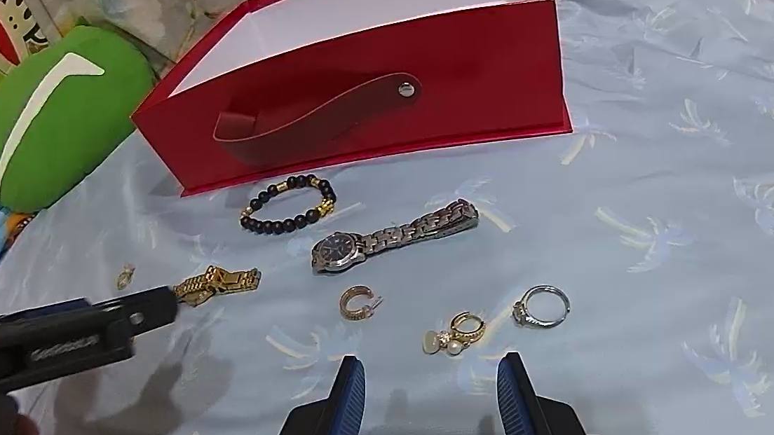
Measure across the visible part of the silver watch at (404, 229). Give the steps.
True size ~ 9.1 cm
Edges: (311, 261), (474, 206)
Apparent size = sqrt((474 - 311)**2 + (261 - 206)**2) = 172 px
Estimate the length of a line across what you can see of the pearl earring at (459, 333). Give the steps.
True size ~ 2.8 cm
Edges: (426, 353), (483, 319)
Apparent size = sqrt((483 - 426)**2 + (353 - 319)**2) = 66 px
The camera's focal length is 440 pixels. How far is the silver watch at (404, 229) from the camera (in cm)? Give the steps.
Depth = focal length * true size / apparent size = 440 * 9.1 / 172 = 23.3 cm
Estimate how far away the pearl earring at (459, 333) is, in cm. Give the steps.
Depth = focal length * true size / apparent size = 440 * 2.8 / 66 = 18.7 cm
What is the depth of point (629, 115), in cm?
26.5
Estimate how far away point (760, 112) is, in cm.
24.0
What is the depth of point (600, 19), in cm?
36.1
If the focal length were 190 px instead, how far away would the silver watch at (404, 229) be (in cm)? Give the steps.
Depth = focal length * true size / apparent size = 190 * 9.1 / 172 = 10.1 cm
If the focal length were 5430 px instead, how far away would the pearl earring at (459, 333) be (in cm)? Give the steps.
Depth = focal length * true size / apparent size = 5430 * 2.8 / 66 = 230.4 cm
